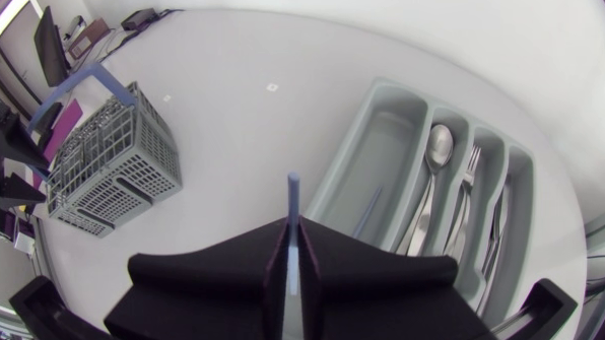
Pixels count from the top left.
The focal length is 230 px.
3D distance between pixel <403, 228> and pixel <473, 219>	10.4 cm
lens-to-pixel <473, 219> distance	23.7 cm
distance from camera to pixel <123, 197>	24.5 cm
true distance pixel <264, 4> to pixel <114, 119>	54.1 cm
